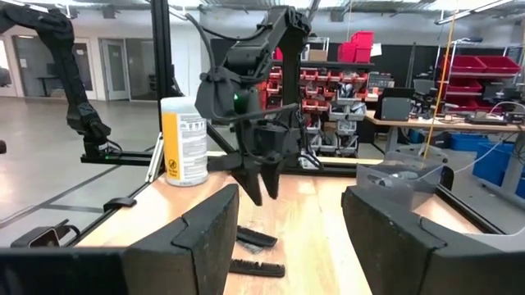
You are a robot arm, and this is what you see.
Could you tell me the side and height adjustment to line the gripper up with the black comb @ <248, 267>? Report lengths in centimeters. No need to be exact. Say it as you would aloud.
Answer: Left: three centimetres, down: twenty-five centimetres
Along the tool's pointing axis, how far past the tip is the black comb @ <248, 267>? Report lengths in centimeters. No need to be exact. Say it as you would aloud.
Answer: Twenty-one centimetres
